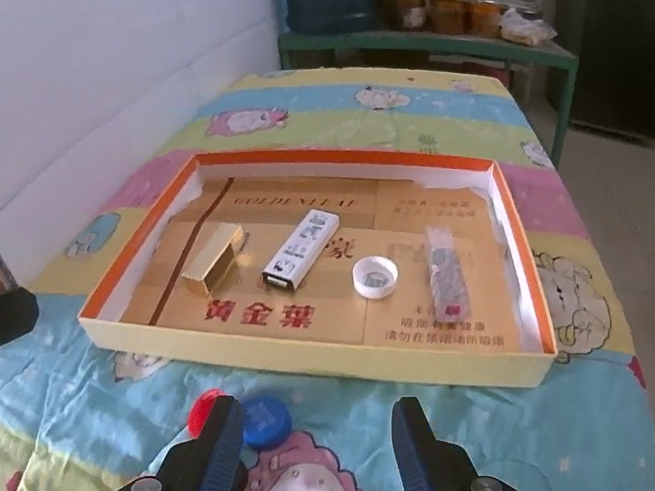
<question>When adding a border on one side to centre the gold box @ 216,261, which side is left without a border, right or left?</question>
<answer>right</answer>
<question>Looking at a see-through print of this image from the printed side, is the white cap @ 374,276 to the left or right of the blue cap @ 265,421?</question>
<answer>right</answer>
